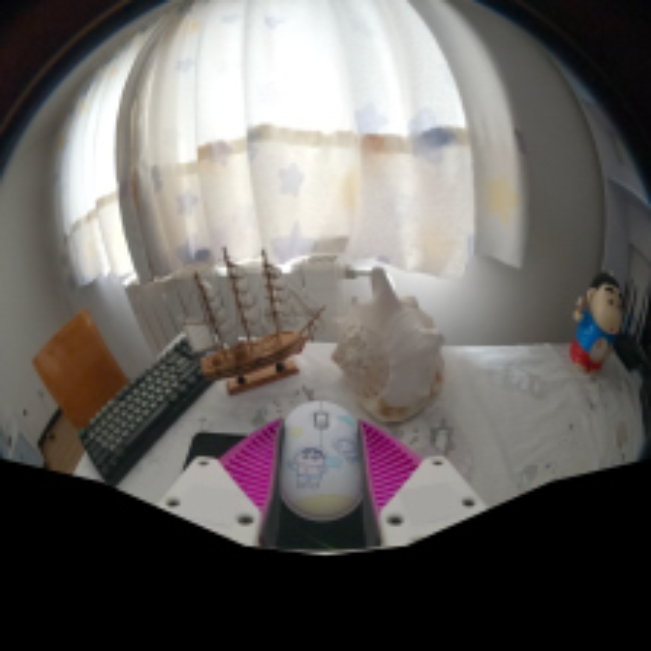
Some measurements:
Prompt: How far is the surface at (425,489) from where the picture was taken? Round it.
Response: Maybe 0.07 m.

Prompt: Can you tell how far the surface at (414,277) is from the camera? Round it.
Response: 0.67 m.

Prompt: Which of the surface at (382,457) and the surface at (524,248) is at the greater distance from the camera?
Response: That's the surface at (524,248).

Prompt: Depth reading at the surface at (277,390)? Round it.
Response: Its depth is about 0.41 m.

